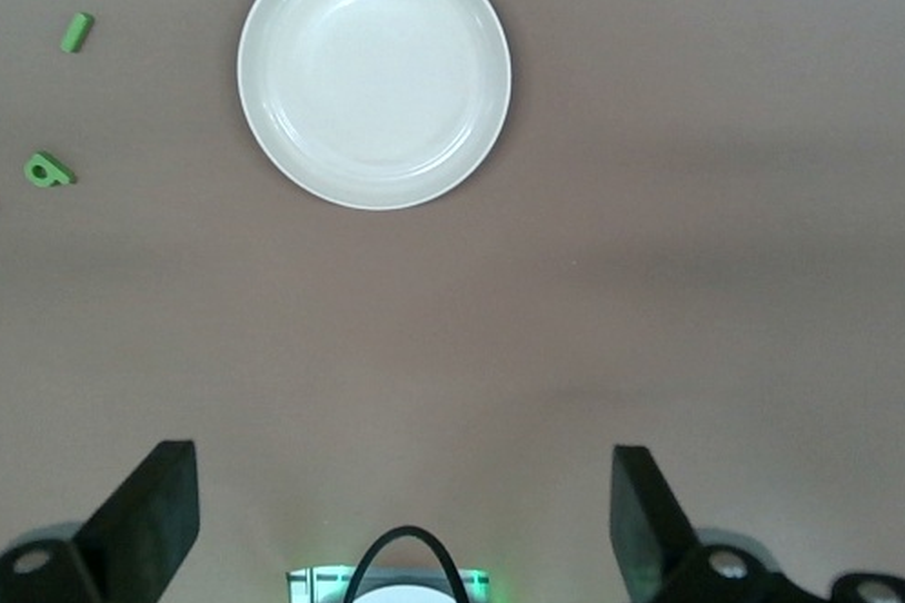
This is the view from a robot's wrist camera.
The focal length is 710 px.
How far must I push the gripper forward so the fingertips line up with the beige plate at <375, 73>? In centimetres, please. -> 38.4cm
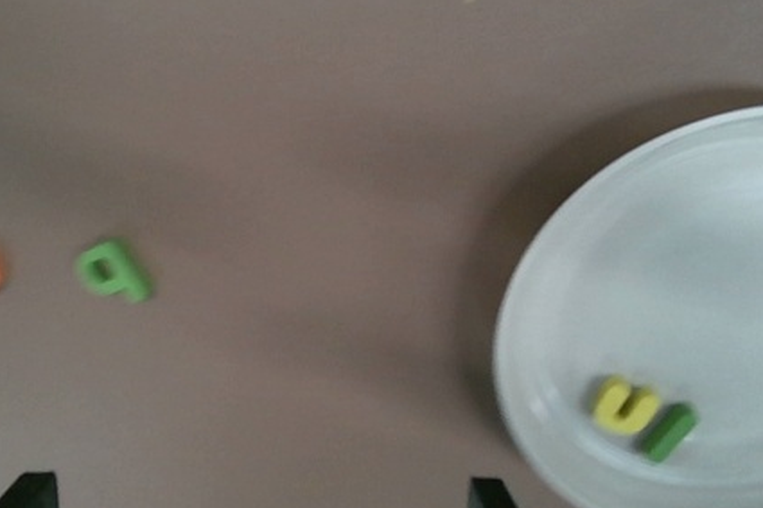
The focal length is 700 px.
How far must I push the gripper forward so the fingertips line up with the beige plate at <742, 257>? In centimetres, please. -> 12.1cm
